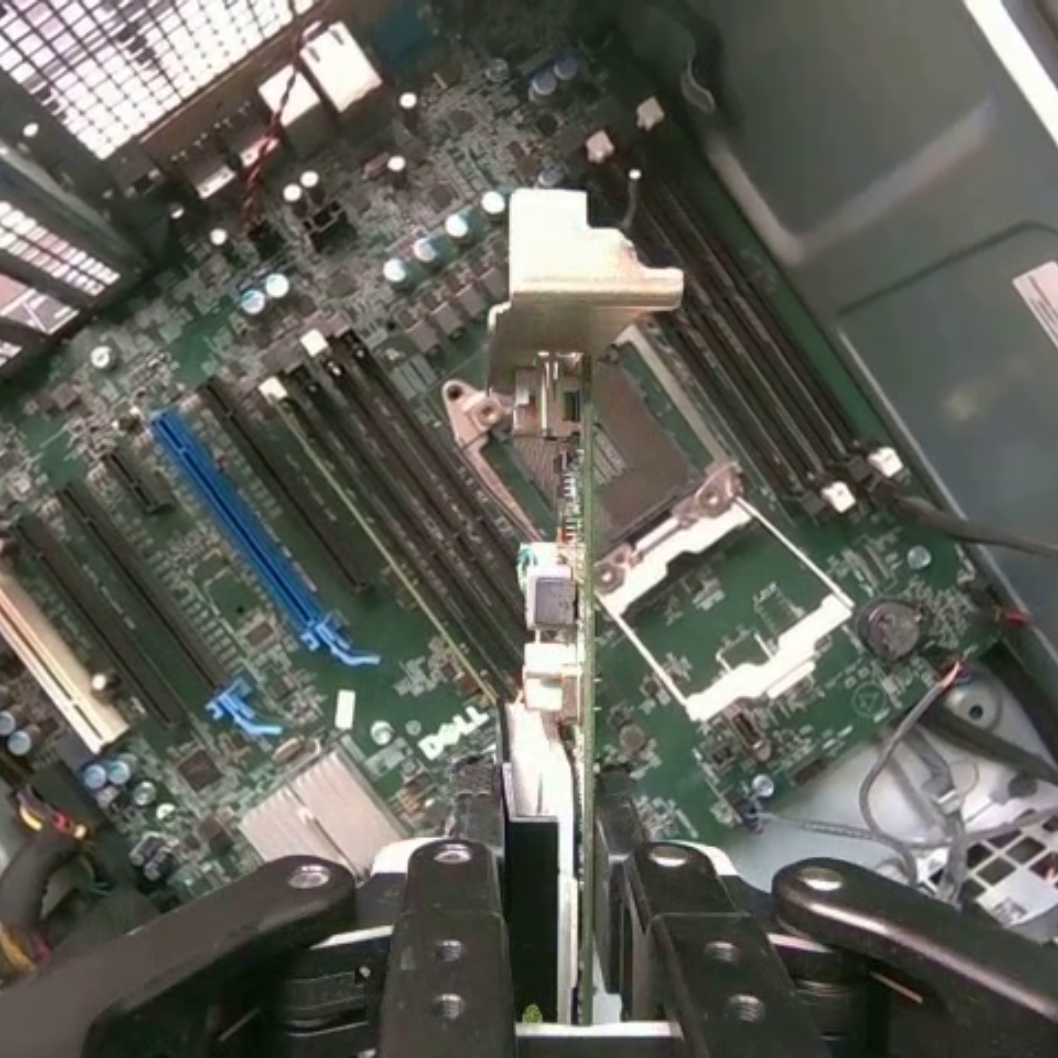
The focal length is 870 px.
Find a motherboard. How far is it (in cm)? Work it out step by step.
Pixel: (239, 530)
Edge pixels: (78, 777), (790, 291)
Apparent size = sqrt((790 - 78)^2 + (777 - 291)^2) = 862 px
Physical size ≈ 30.6 cm
Distance = focal length * physical size / apparent size = 870 * 30.6 / 862 = 30.9 cm
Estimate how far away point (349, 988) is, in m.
0.098
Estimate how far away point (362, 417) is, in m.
0.302
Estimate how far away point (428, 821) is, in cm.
31.4
